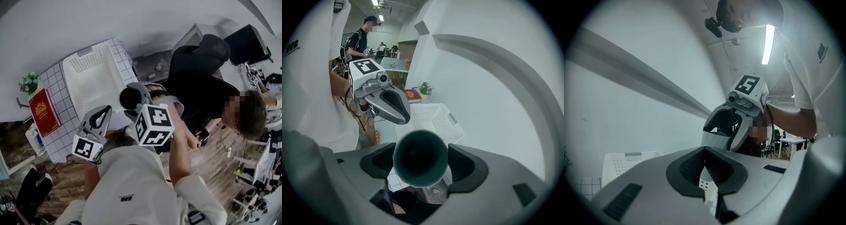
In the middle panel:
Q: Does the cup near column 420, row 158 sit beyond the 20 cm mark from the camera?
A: No.
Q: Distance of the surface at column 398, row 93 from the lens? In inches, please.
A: 6.5 in.
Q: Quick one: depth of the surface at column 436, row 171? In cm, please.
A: Close to 7.7 cm.
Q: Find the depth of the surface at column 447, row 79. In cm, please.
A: About 72.4 cm from the camera.
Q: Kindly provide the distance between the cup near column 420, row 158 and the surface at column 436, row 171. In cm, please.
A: It comes to 4.0 cm.
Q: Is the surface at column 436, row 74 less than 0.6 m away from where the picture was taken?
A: No.
